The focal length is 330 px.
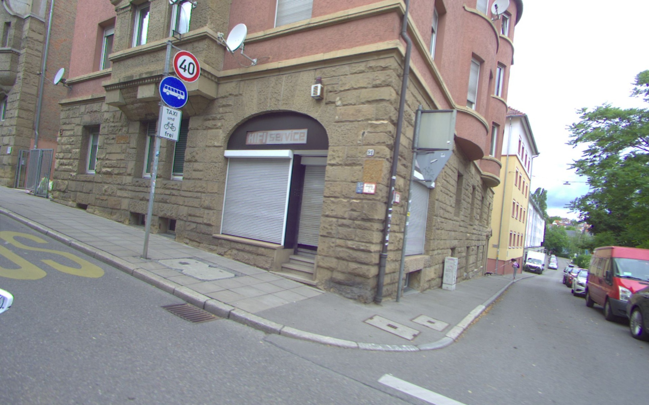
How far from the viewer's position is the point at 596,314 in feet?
34.8

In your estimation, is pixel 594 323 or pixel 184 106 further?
pixel 594 323

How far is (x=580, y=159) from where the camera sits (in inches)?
644

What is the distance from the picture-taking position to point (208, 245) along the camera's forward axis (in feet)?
28.1

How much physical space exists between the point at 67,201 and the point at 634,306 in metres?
17.9

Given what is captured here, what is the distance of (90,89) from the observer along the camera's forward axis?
12.5 metres

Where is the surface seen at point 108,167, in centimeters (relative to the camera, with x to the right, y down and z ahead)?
(-735, -144, 1128)

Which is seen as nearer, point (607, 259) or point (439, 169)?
point (439, 169)

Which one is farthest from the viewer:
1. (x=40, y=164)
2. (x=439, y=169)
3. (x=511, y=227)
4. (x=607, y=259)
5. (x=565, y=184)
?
(x=511, y=227)

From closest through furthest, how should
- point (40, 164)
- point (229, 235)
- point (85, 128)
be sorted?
1. point (229, 235)
2. point (85, 128)
3. point (40, 164)

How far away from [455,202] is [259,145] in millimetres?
7782

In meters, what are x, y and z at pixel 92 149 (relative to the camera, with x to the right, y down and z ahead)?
(-8.79, -2.24, 12.56)

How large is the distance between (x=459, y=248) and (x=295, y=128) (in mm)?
9539

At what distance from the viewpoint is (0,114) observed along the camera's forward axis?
703 inches

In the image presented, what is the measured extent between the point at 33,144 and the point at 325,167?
55.7ft

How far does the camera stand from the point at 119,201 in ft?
35.4

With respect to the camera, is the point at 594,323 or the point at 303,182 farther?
the point at 594,323

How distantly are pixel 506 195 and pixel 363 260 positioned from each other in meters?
28.9

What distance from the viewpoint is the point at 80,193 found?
12.1 metres

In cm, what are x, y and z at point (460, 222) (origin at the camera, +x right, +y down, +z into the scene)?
(548, 42, 1363)

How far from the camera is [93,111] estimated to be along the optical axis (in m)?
12.0

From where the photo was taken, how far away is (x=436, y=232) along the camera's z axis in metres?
10.2

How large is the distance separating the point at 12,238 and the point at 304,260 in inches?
238
